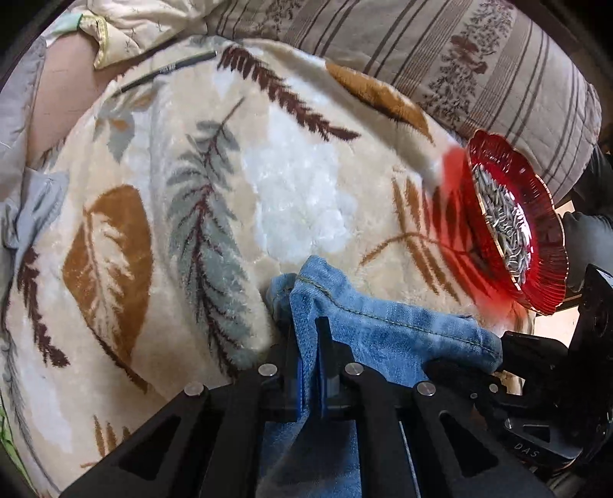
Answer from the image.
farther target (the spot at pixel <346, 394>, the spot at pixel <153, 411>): The spot at pixel <153, 411>
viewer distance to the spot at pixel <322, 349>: 94 millimeters
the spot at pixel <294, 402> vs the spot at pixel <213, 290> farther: The spot at pixel <213, 290>
